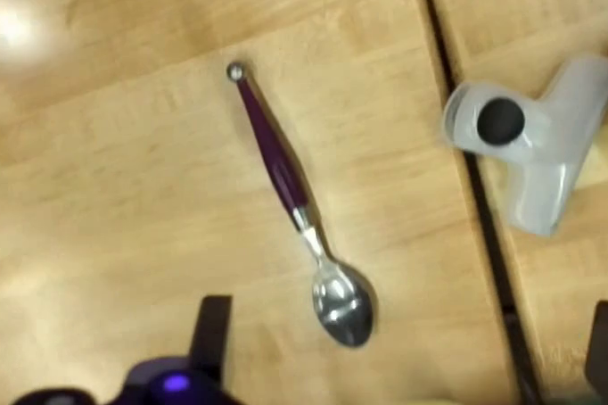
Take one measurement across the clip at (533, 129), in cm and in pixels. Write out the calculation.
Real size ≈ 7.0 cm
Edges: (451, 95), (588, 153)
Apparent size = √((588 - 451)² + (153 - 95)²) = 149 px
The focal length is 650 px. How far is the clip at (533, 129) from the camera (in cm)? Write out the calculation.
Depth = focal length · real size / apparent size = 650 · 7.0 / 149 = 30.5 cm
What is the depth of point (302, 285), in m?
0.375
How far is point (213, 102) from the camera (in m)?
0.365
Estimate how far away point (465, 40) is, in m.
0.328
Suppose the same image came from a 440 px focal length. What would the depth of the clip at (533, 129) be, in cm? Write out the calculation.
Depth = focal length · real size / apparent size = 440 · 7.0 / 149 = 20.7 cm
